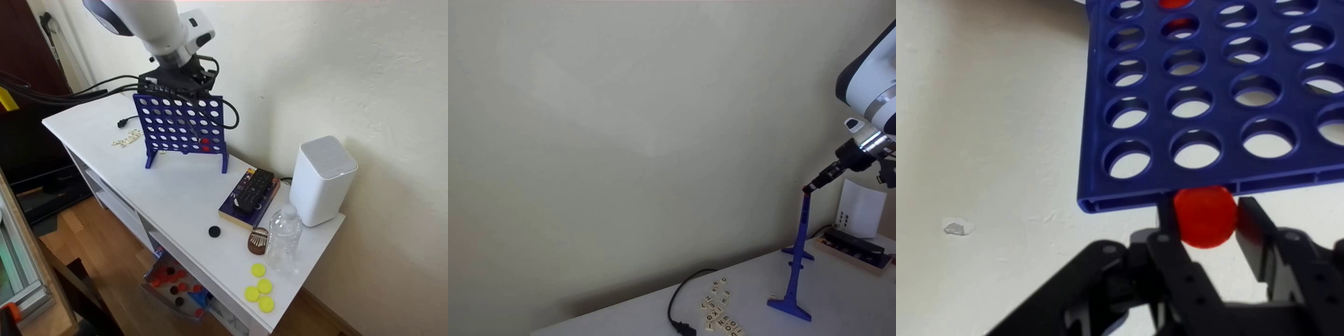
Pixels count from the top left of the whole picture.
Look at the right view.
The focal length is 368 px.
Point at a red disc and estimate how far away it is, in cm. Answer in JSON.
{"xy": [1204, 220], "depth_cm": 16.2}
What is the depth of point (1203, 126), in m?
0.18
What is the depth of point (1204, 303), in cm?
8.8
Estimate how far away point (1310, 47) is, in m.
0.20
